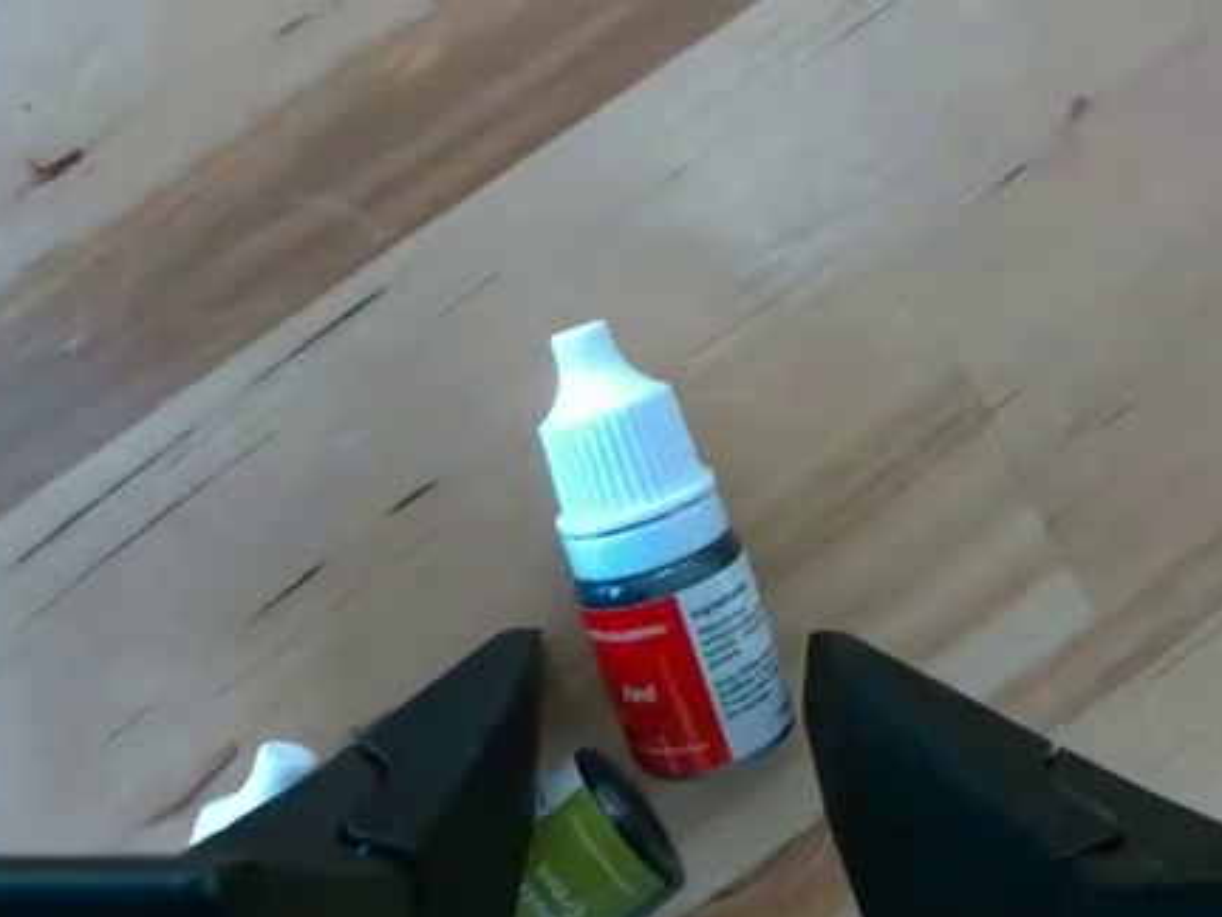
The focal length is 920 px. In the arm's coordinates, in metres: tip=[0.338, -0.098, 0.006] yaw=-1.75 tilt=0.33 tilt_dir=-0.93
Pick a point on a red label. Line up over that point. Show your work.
Red label: pixel (657, 686)
Where the gripper would land: (688, 679)
Error right in the picture ≈ -0.008 m
Error up in the picture ≈ 0.004 m
Picture right, in the arm's axes = (cos(yaw), sin(yaw)) = (cos(-1.75), sin(-1.75)) = (-0.178, -0.984)
Picture up, in the arm's axes = (-sin(yaw), cos(yaw)) = (0.984, -0.178)
Move = error right × picture right + error up × picture up = -0.008 × (-0.178, -0.984) + 0.004 × (0.984, -0.178) = (0.005, 0.007) m
New position = tip + move = (0.338, -0.098) + (0.005, 0.007) = (0.343, -0.091) m
Distance to move = √(0.005² + 0.007²) = 0.009 m
Lined up to begin with (within 0.02 m)? 0.009 < 0.02, so yes
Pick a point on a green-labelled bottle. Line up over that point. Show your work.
Green-labelled bottle: pixel (584, 878)
Where the gripper would land: (688, 679)
Error right in the picture ≈ -0.015 m
Error up in the picture ≈ -0.019 m
Picture right, in the arm's axes = (cos(yaw), sin(yaw)) = (cos(-1.75), sin(-1.75)) = (-0.178, -0.984)
Picture up, in the arm's axes = (-sin(yaw), cos(yaw)) = (0.984, -0.178)
Move = error right × picture right + error up × picture up = -0.015 × (-0.178, -0.984) + (-0.019) × (0.984, -0.178) = (-0.016, 0.018) m
New position = tip + move = (0.338, -0.098) + (-0.016, 0.018) = (0.322, -0.080) m
Distance to move = √((-0.016)² + 0.018²) = 0.024 m
Lined up to begin with (within 0.02 m)? 0.024 ≥ 0.02, so no
